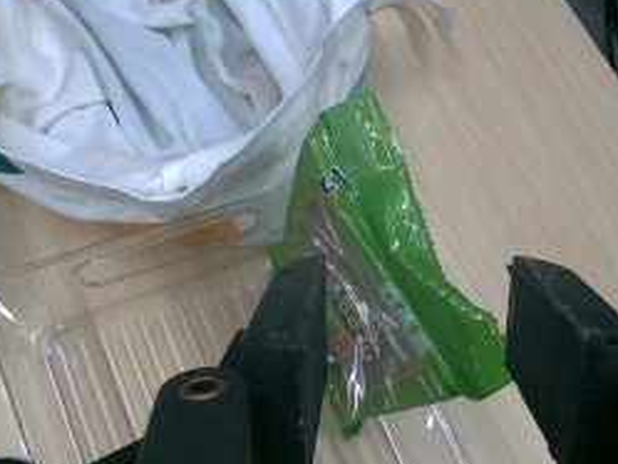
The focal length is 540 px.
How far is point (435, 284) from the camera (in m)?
0.18
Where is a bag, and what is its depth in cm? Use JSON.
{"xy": [125, 85], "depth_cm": 31.6}
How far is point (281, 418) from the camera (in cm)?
7.3
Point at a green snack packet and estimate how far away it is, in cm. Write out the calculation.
Position in the image: (413, 338)
Edge pixels: (315, 125), (430, 402)
Size in the image = √((430 − 315)² + (402 − 125)²) = 300 px
Actual size ≈ 10.9 cm
Distance from the camera = focal length × actual size / size in the image = 540 × 10.9 / 300 = 19.6 cm
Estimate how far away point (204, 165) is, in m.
0.25
